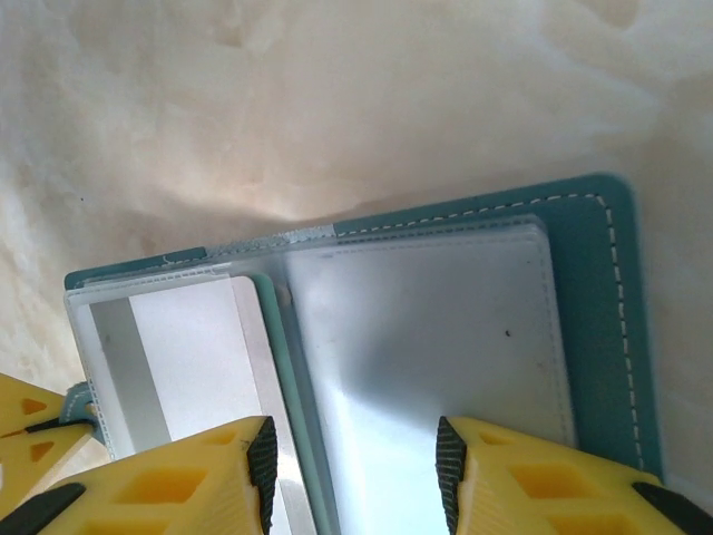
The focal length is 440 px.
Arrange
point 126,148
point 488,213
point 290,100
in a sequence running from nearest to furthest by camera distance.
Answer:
point 488,213 → point 290,100 → point 126,148

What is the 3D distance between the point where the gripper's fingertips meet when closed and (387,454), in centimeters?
1.2

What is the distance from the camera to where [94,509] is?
2.26 inches

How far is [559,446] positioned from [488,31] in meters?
0.075

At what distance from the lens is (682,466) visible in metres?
0.075

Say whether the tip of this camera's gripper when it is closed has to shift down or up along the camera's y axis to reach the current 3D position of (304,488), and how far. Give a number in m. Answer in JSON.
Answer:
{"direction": "down", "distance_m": 0.019}

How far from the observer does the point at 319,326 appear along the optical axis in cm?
10.4

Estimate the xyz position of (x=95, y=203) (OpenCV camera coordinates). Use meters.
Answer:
(-0.100, -0.026, 0.165)

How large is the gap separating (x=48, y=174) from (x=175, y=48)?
99 millimetres

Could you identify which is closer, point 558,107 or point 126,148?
point 558,107

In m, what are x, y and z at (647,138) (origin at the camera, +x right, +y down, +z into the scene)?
(0.047, -0.021, 0.069)

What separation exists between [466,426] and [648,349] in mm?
34

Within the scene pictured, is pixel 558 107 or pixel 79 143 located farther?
pixel 79 143

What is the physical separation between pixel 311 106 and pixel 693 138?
7.5cm

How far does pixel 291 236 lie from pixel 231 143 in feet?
0.107

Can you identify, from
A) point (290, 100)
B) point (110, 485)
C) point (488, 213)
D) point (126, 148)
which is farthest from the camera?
point (126, 148)

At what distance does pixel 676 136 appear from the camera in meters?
0.067

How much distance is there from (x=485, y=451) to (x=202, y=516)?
4.5 centimetres

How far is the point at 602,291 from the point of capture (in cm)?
7.5

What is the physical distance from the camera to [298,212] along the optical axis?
0.112 m

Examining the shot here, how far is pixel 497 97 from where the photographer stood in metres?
0.080

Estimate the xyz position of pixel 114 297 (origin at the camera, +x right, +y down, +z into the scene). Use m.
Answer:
(-0.063, 0.006, 0.114)

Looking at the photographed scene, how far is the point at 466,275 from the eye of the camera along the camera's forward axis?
0.274 feet

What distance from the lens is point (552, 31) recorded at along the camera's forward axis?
0.242 feet

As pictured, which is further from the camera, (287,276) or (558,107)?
(287,276)

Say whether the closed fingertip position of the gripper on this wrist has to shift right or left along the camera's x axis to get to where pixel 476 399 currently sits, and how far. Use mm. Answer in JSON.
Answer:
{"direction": "right", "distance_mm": 23}

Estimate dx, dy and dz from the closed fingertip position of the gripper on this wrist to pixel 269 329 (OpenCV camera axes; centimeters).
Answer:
(-2.2, -2.2, 1.2)
